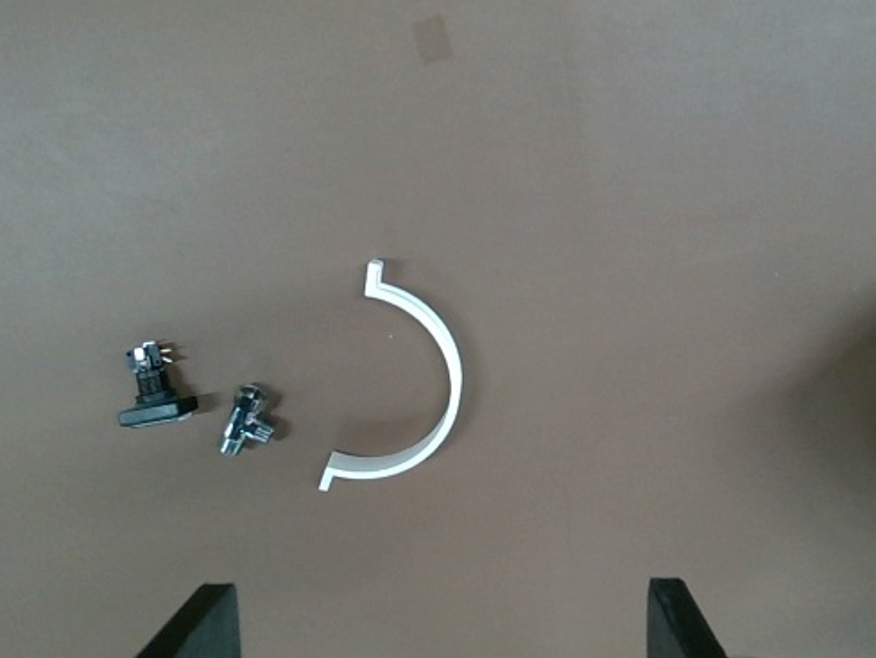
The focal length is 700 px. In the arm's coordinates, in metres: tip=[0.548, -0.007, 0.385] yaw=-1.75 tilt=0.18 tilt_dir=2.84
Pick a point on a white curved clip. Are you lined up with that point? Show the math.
White curved clip: at (344, 465)
Spot straight below the gripper: (487, 281)
Error right in the image ≈ -0.120 m
Error up in the image ≈ -0.149 m
Image right, in the arm's axes = (cos(yaw), sin(yaw)) = (cos(-1.75), sin(-1.75)) = (-0.178, -0.984)
Image up, in the arm's axes = (-sin(yaw), cos(yaw)) = (0.984, -0.178)
Move = error right × image right + error up × image up = -0.120 × (-0.178, -0.984) + (-0.149) × (0.984, -0.178) = (-0.125, 0.145) m
New position = tip + move = (0.548, -0.007) + (-0.125, 0.145) = (0.423, 0.138) m
Distance to move = √((-0.125)² + 0.145²) = 0.191 m
Lined up (within 0.02 m)? 0.191 ≥ 0.02, so no
